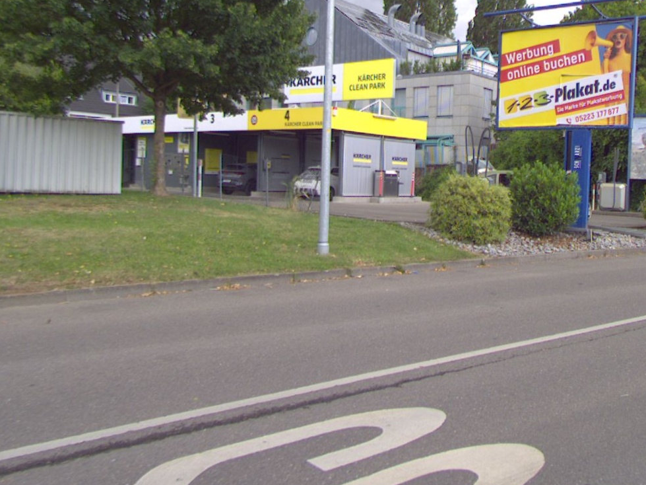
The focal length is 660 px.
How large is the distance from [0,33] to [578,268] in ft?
38.8

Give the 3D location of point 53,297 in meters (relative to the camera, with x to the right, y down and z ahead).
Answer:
(-2.97, 0.57, 7.74)

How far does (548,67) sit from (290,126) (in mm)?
12270

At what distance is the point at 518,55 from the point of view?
17040mm

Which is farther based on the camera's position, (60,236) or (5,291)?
(60,236)

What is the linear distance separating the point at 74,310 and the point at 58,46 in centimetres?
804

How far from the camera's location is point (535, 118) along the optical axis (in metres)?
16.9

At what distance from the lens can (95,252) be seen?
908 centimetres

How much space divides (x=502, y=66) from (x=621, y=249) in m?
6.01

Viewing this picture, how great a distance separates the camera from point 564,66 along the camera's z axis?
16.2 metres

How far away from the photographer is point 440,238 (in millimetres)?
13048

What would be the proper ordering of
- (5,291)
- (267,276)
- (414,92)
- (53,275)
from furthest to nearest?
(414,92), (267,276), (53,275), (5,291)

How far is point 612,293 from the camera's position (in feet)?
29.9

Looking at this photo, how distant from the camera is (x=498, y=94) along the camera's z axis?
17.4 meters

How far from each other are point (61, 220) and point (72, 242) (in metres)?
1.73

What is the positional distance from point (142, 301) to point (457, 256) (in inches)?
230

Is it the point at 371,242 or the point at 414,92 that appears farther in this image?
the point at 414,92

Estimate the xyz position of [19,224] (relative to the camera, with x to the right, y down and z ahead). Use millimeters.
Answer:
(-4378, -270, 10068)

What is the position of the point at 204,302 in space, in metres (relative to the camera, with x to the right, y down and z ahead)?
(-1.36, 0.66, 7.92)

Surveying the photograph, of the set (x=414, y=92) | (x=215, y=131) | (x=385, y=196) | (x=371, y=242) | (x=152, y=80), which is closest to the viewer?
(x=371, y=242)

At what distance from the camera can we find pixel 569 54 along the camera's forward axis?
16126 millimetres

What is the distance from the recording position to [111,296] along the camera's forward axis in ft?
26.4

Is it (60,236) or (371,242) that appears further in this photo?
(371,242)
